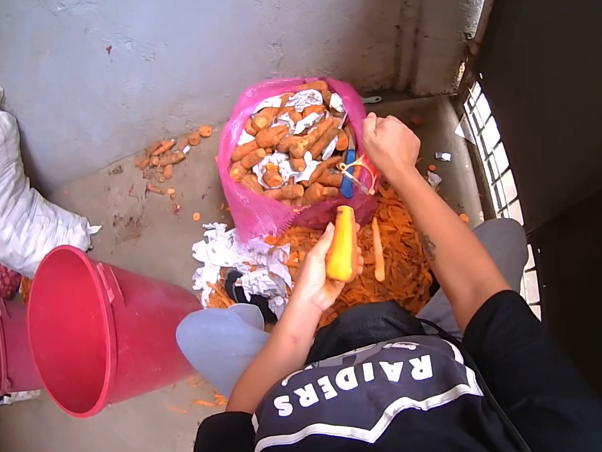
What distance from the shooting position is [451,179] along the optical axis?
3.190ft

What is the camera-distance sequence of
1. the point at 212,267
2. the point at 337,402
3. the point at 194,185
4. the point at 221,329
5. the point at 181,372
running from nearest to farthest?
the point at 337,402, the point at 221,329, the point at 181,372, the point at 212,267, the point at 194,185

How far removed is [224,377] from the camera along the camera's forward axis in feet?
1.593

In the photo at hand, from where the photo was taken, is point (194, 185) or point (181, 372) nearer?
point (181, 372)

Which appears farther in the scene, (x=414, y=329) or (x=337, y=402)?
(x=414, y=329)

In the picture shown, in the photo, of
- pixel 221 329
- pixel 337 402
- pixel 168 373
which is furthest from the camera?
pixel 168 373

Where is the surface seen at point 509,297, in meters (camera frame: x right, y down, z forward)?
(0.222, 0.078, 0.253)

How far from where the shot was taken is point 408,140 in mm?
417

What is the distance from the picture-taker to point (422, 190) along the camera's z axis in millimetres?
387

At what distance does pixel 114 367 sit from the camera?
48.1 cm

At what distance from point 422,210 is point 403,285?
0.513 metres

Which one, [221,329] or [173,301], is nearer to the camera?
[221,329]

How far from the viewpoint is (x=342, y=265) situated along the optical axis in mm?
397

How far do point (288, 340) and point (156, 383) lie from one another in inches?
22.13

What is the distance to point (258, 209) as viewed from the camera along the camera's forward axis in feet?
2.311

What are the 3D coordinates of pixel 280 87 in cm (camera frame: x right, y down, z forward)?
(-7.0, -43.1, 84.9)

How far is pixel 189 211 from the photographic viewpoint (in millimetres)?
1159

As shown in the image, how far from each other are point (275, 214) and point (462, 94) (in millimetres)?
900

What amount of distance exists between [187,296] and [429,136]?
1.099 meters

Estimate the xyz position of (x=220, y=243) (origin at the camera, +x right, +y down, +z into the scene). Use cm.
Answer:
(-28.7, 6.2, 103.0)

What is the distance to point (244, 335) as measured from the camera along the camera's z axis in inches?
20.83

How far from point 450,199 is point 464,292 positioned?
0.737 m

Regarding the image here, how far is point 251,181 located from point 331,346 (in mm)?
538
